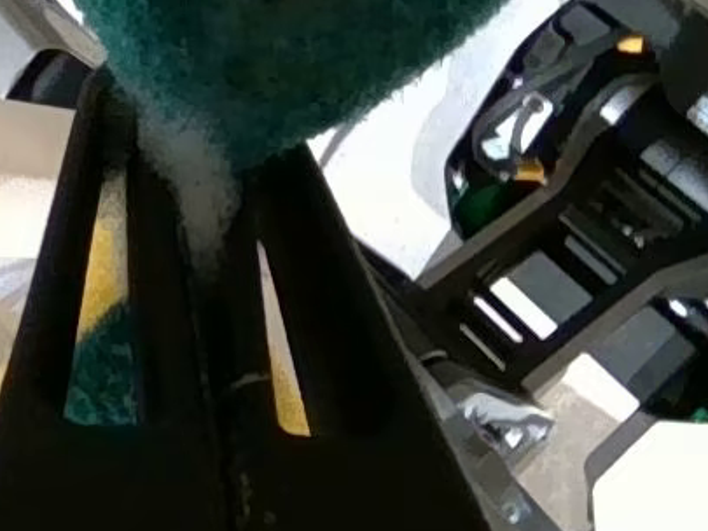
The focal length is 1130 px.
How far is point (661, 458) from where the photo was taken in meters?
1.102

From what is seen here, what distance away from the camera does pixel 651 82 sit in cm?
101.2

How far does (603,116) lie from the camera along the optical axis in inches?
40.80

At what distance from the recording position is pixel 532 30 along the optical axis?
104.1cm

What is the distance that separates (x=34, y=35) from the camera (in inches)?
19.33

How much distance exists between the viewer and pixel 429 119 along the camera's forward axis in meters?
1.123

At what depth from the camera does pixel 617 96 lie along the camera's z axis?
1025mm

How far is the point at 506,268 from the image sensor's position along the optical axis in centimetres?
101.1

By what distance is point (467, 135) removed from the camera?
3.641ft
